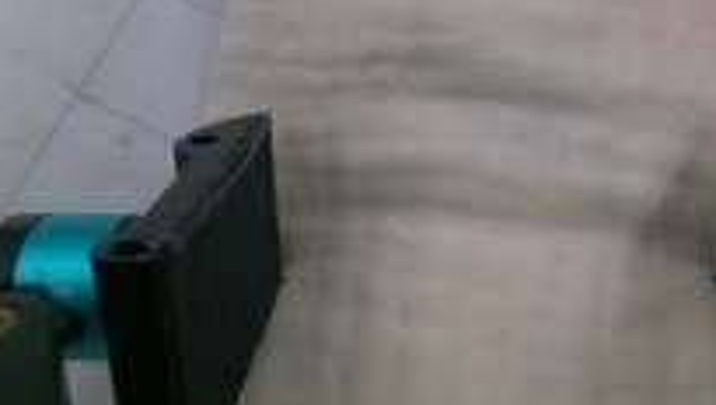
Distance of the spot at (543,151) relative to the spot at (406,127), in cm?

1.6 centimeters.

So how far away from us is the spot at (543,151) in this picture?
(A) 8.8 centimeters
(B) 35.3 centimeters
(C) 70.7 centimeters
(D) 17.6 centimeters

(A)

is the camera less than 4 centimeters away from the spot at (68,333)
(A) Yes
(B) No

(B)

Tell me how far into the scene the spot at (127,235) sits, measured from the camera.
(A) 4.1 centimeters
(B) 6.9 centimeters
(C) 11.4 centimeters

(B)

